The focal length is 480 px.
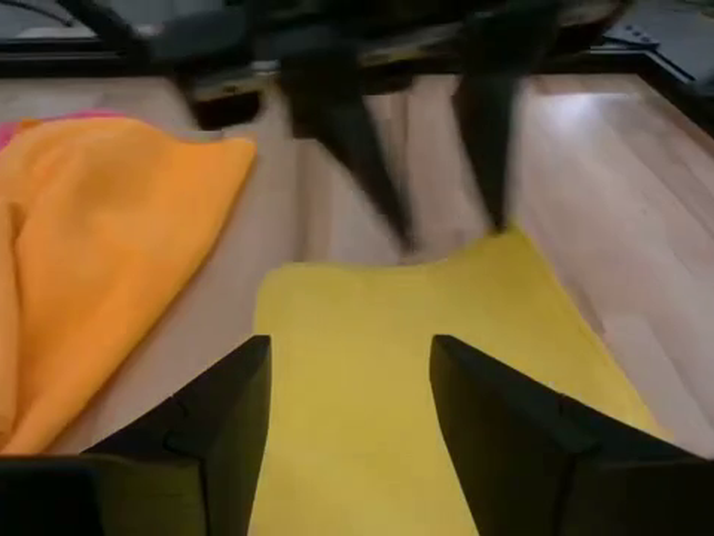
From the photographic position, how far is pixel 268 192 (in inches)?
12.85

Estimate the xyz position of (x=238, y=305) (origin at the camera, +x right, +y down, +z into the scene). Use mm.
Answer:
(-62, 20, 247)

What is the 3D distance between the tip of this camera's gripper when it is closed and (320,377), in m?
0.11

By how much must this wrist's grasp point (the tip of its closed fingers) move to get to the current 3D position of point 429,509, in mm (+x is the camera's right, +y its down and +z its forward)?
(25, 68, 66)

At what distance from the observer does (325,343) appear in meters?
0.23

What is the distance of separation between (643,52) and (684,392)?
1.273 feet

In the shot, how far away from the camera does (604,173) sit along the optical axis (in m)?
0.35

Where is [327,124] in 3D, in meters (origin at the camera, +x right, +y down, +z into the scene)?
(-0.011, -0.054, 0.181)

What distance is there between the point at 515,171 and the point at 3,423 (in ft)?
1.09

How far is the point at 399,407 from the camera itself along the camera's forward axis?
0.21 meters

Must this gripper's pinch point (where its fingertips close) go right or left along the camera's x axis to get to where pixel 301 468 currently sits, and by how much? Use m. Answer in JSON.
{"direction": "left", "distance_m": 0.023}

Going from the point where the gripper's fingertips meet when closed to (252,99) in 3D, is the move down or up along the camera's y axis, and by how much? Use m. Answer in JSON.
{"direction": "up", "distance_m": 0.093}

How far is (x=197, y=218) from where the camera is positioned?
28.7 centimetres

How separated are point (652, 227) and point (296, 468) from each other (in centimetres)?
26.0

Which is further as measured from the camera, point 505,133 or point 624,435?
point 505,133

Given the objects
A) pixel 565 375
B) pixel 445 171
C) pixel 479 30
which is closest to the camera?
pixel 479 30

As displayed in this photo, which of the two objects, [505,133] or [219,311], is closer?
[505,133]

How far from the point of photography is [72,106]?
42.7cm

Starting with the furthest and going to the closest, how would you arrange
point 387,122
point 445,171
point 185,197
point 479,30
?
point 387,122
point 445,171
point 185,197
point 479,30

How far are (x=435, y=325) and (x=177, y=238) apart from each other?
148 mm

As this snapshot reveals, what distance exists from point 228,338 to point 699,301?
0.24 metres

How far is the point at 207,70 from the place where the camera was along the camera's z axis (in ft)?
0.59

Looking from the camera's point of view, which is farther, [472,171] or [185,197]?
[185,197]

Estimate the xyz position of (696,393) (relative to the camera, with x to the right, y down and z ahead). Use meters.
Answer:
(0.146, 0.054, 0.220)

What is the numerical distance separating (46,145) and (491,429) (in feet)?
1.08

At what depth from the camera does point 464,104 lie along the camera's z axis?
0.645ft

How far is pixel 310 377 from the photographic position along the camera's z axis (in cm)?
21.6
